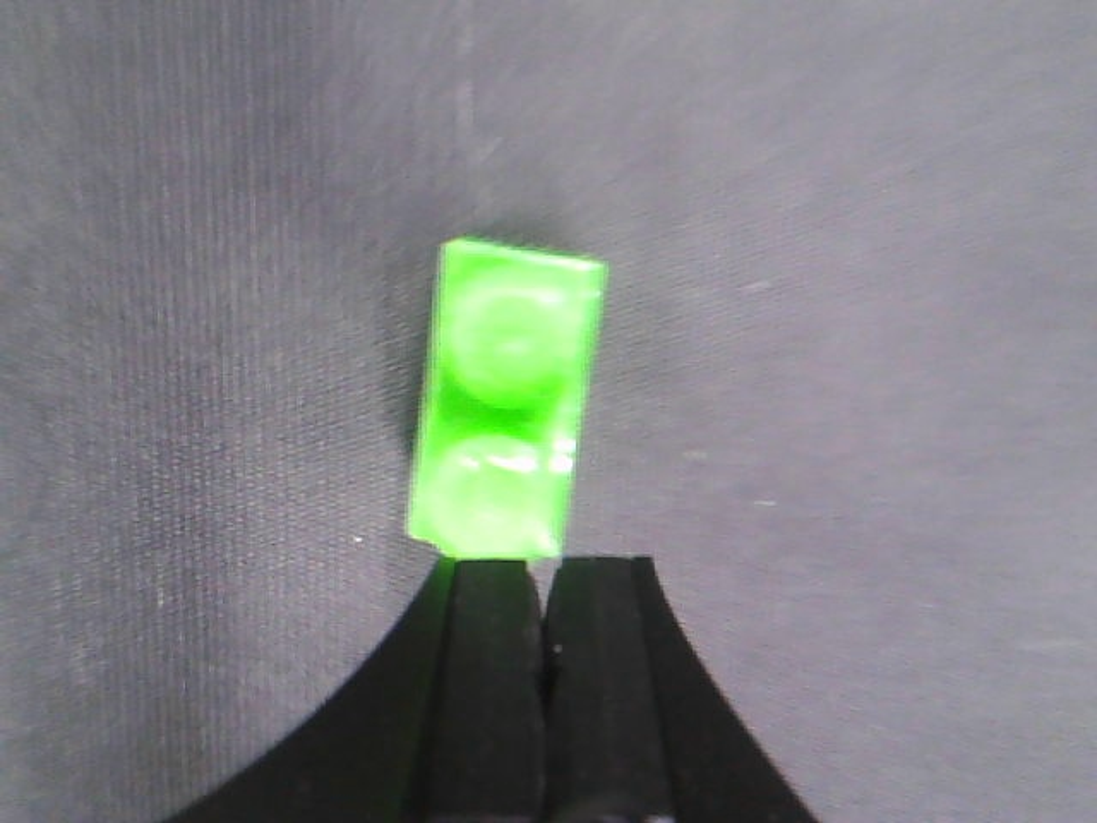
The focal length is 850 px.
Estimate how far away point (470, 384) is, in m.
0.15
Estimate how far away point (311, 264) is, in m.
0.19
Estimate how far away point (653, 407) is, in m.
0.20
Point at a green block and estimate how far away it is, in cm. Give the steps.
Location: (506, 403)
Opposite edges: (421, 392), (581, 415)
Size in the image = √((581 - 421)² + (415 - 392)²) = 162 px
Actual size ≈ 3.0 cm
Distance from the camera = focal length · actual size / size in the image = 850 · 3.0 / 162 = 15.7 cm
